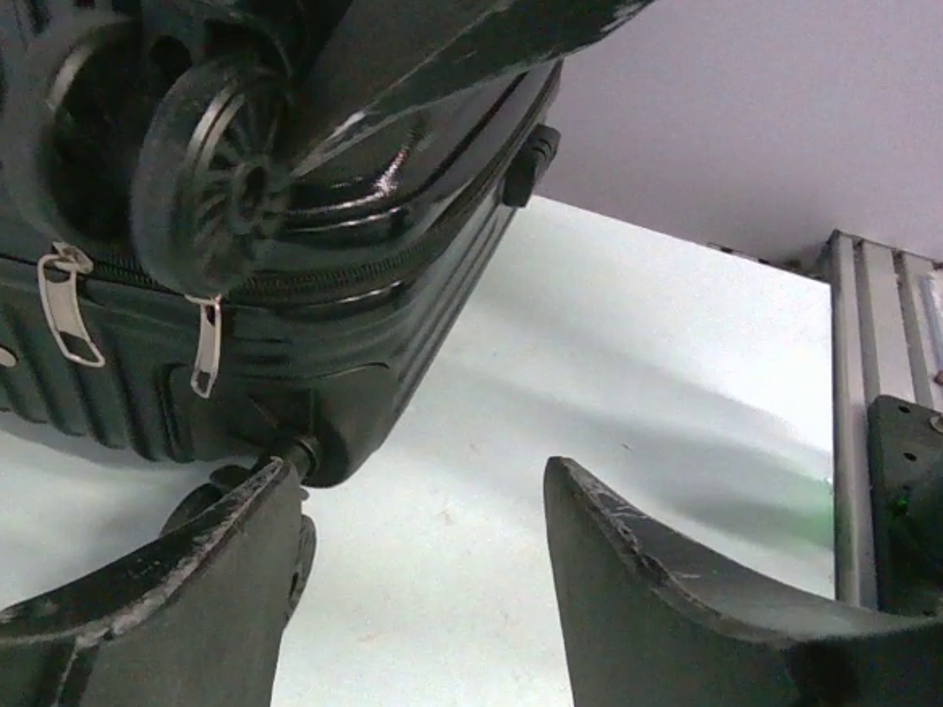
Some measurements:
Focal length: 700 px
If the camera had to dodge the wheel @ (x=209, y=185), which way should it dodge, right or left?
Right.
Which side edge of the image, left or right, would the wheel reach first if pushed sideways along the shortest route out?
Left.
